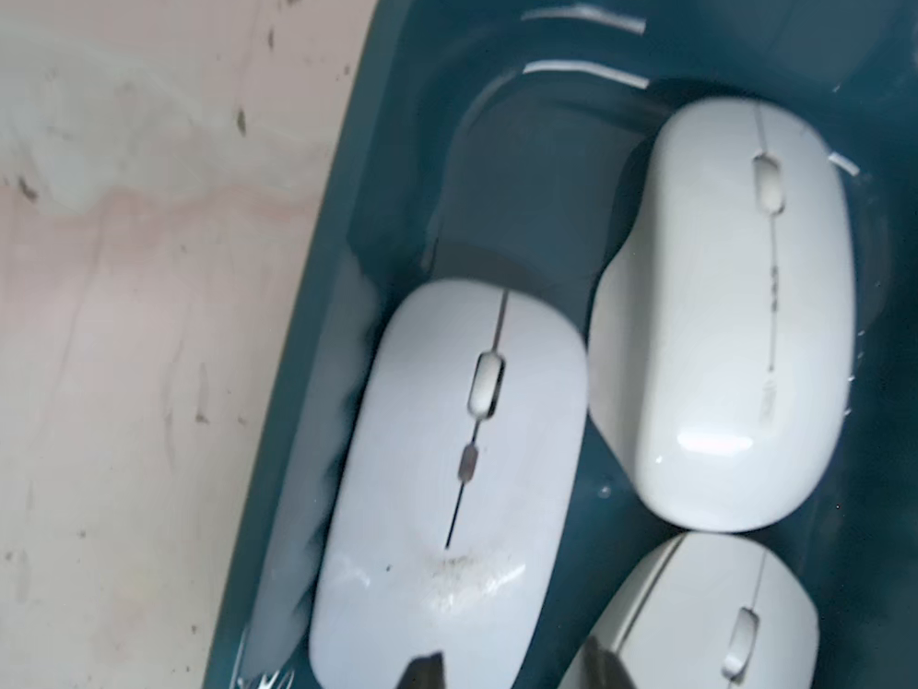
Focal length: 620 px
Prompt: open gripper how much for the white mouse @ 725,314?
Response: 7 cm.

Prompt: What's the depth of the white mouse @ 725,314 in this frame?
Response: 15 cm.

